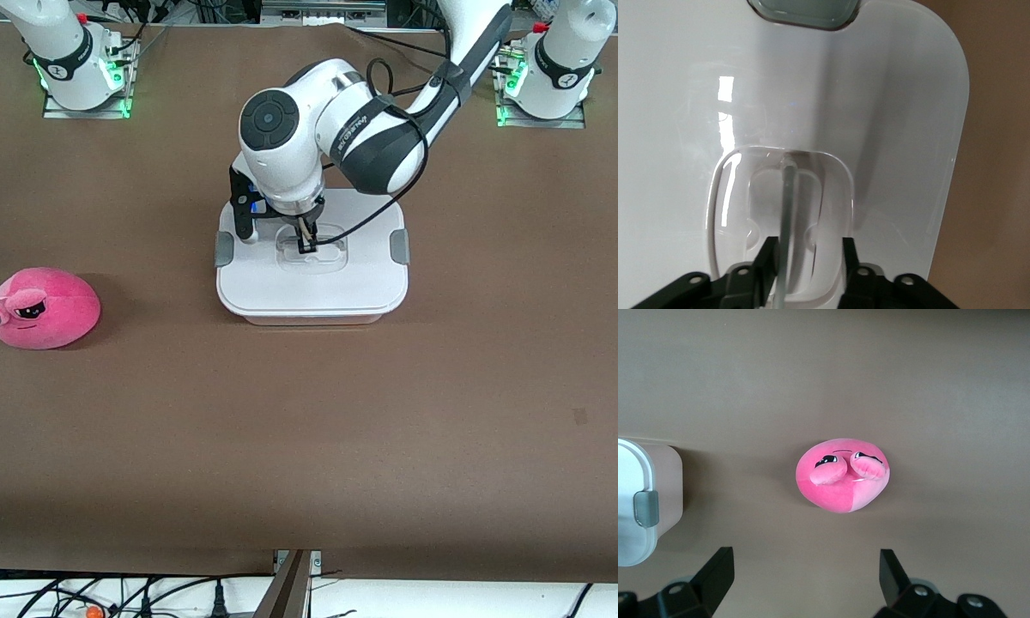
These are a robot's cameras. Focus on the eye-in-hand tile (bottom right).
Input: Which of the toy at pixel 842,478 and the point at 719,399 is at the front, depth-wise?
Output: toy at pixel 842,478
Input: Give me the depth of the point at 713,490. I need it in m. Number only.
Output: 0.586
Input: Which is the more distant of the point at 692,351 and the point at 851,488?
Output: point at 692,351
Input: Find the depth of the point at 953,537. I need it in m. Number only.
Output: 0.592
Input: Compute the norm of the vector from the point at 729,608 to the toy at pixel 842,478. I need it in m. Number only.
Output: 0.495
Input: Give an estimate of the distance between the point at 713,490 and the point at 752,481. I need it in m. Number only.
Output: 0.096
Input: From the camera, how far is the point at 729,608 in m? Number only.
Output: 0.635
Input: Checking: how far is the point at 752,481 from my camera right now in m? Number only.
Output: 0.581
